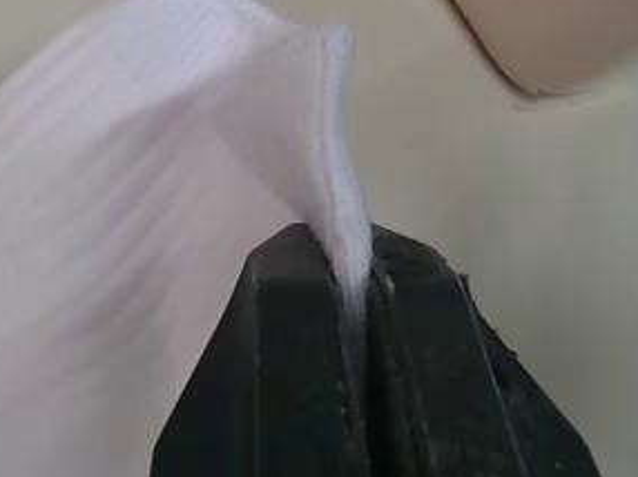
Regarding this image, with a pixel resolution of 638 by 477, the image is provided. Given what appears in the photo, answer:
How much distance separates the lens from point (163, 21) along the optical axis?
126 mm

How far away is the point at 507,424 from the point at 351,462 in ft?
0.040

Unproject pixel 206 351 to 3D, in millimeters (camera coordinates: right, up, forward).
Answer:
(-9, -9, 71)

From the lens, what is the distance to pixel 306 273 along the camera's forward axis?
7.6cm

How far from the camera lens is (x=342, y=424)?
0.206 ft

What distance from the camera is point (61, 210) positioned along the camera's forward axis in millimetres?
125

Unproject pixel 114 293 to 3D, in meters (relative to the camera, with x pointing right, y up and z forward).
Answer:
(-0.030, -0.008, 0.127)

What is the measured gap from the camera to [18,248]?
0.404ft

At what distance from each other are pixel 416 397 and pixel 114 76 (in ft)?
0.256

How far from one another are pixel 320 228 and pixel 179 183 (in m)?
0.045

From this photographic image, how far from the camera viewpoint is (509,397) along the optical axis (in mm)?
67

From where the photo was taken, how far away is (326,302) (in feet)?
0.238

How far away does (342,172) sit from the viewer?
86 millimetres

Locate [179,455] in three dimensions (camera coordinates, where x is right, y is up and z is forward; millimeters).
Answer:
(-10, -16, 64)

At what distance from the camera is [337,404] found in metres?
0.064
